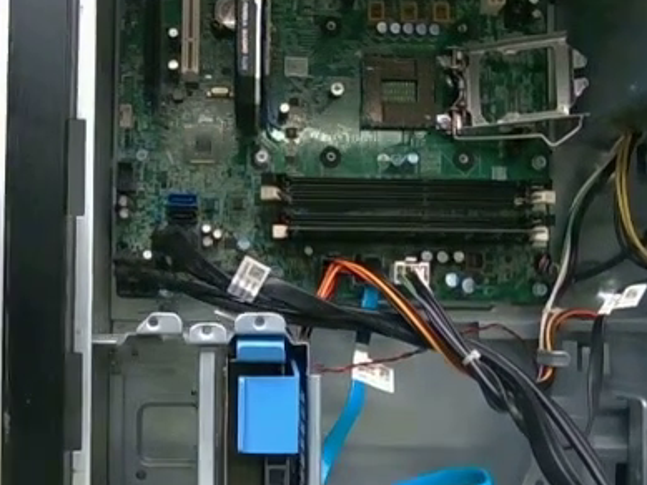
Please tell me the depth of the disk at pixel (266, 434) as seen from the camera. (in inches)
About 8.6 inches from the camera.
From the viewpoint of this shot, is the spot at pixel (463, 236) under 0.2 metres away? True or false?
false
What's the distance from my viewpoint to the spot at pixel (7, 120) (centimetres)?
20.4 centimetres.
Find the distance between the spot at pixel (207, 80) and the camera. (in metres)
Roughly 0.373 metres from the viewpoint.
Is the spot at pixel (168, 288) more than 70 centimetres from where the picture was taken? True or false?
false
